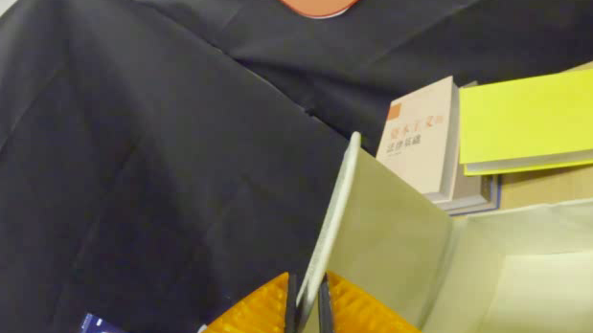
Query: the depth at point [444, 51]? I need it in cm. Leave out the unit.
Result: 60.1
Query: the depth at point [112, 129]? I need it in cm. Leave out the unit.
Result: 79.2
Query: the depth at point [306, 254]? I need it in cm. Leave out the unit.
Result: 103.3
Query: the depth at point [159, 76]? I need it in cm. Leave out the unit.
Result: 81.7
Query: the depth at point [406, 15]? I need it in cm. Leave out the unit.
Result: 56.8
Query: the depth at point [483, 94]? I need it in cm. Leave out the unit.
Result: 43.6
